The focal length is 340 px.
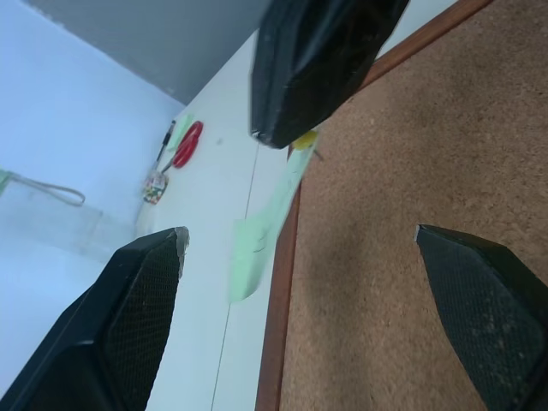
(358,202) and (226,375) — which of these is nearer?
(358,202)

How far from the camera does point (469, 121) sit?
0.154 m

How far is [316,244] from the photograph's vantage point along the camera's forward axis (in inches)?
7.99

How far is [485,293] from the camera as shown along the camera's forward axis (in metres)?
0.070

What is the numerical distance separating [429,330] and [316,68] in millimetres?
108

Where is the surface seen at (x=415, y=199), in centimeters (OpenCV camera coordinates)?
(6.8, -0.5, 16.0)

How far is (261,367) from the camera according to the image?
0.192 meters

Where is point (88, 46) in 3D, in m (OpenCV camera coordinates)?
(-0.407, -0.359, 0.728)

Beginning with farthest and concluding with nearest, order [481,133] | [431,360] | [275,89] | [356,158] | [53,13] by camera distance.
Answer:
[53,13], [356,158], [481,133], [431,360], [275,89]

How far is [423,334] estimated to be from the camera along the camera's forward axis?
0.430ft

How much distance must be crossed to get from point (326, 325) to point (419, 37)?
180mm

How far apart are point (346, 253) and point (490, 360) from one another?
0.374 feet

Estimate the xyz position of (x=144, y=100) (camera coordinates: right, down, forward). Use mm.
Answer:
(-304, -256, 785)

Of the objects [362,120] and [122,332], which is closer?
[122,332]

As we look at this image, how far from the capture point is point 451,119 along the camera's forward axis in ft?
0.535

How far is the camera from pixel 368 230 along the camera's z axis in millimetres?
175

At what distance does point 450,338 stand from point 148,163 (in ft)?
2.447

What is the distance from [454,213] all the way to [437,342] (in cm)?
5.4

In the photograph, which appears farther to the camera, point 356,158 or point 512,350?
point 356,158

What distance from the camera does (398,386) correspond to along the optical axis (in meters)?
0.130

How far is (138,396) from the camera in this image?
67mm

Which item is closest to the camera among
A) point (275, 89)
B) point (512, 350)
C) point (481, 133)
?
point (512, 350)

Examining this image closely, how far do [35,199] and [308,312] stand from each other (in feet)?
1.724
